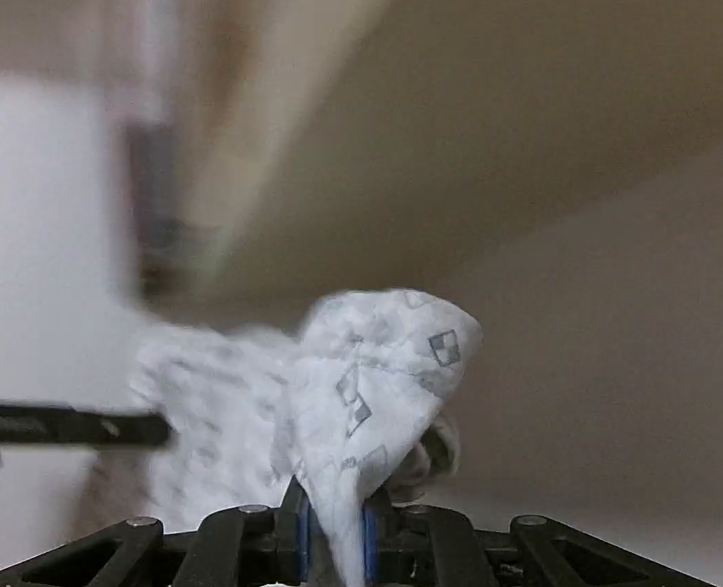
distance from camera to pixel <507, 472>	16.2 inches.
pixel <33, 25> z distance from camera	16.8 inches.
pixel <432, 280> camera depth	19.1 inches.
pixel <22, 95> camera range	16.2 inches.
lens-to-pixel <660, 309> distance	11.4 inches.
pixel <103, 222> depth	16.8 inches.
